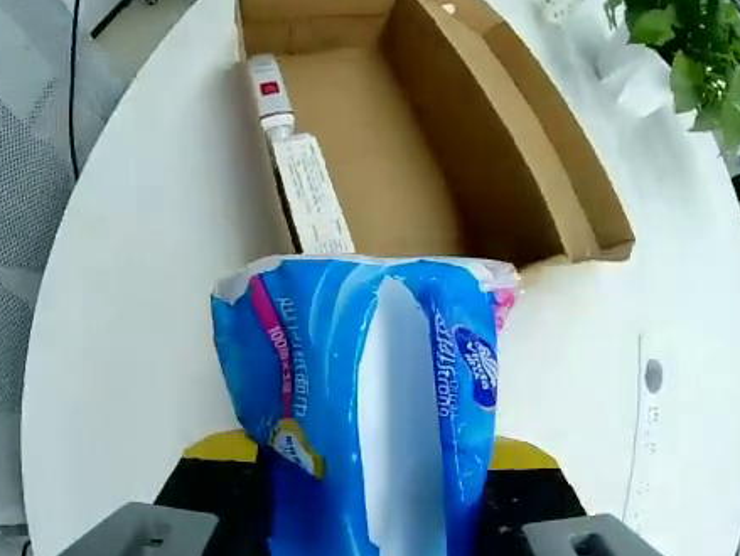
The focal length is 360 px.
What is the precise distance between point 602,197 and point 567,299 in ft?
0.351

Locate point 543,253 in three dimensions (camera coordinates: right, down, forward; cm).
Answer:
(11.1, -1.5, 20.9)

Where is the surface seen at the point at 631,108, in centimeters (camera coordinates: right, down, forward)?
(43.8, -28.0, 42.7)

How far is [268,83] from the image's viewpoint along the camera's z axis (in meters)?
0.250

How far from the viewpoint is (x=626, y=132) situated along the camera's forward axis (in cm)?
40.8

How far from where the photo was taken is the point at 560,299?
11.35 inches

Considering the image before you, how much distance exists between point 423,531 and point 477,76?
0.871ft

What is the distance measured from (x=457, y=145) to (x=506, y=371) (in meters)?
0.182

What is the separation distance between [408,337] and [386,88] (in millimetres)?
301

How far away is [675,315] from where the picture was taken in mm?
328

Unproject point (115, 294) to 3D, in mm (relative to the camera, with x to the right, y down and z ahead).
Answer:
(-183, 13, 209)

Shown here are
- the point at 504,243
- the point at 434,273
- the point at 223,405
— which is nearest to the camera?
the point at 434,273

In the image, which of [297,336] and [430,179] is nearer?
[297,336]

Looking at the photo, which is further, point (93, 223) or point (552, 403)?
point (552, 403)

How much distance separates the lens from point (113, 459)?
177mm

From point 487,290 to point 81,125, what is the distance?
349 millimetres

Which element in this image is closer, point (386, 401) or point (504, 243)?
point (386, 401)

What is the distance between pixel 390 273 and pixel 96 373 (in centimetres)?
23.5

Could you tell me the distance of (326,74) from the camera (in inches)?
11.74

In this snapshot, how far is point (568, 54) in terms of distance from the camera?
0.436 m

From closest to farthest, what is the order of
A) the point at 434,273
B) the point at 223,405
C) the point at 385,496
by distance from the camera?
the point at 385,496 → the point at 434,273 → the point at 223,405

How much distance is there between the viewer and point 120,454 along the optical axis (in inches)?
7.06

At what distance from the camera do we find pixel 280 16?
24.6 centimetres
